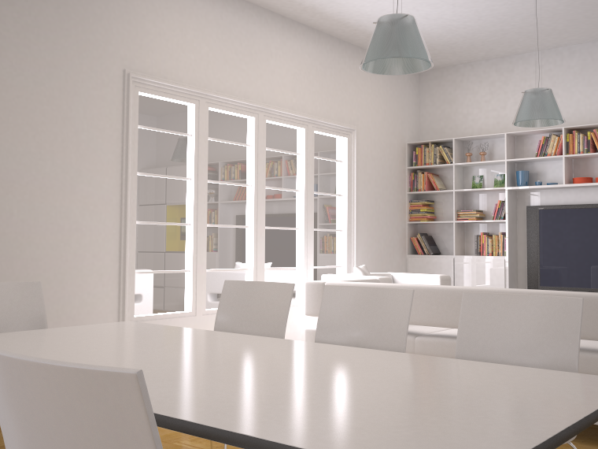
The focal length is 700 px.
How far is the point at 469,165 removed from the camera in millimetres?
8791

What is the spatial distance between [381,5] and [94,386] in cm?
642

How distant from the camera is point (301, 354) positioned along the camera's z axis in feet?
8.26

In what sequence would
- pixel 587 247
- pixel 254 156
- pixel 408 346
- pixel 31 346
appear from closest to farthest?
pixel 31 346
pixel 408 346
pixel 254 156
pixel 587 247

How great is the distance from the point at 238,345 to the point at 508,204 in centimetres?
624

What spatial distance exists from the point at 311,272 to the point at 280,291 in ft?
13.2

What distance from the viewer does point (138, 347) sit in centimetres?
263

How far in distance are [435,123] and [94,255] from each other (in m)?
5.45

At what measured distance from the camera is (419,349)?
15.3 ft

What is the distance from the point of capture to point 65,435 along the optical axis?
1121 mm

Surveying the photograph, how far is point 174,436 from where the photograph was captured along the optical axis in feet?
13.4

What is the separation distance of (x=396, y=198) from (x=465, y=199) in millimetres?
866

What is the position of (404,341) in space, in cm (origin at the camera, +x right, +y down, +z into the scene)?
(44, 49, 297)

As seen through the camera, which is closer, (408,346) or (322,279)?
(408,346)

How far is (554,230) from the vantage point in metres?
8.14

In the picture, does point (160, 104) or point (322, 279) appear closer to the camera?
point (160, 104)

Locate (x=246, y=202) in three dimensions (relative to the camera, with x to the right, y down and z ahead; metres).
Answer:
(-0.51, -0.21, 6.78)

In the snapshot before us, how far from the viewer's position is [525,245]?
842 cm

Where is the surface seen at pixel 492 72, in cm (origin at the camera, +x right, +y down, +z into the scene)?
(245, -192, 882)

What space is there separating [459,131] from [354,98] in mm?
1702

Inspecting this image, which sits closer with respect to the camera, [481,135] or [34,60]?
[34,60]

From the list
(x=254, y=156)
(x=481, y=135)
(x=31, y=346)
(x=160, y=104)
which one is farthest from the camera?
(x=481, y=135)

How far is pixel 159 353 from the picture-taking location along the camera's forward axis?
8.21 ft
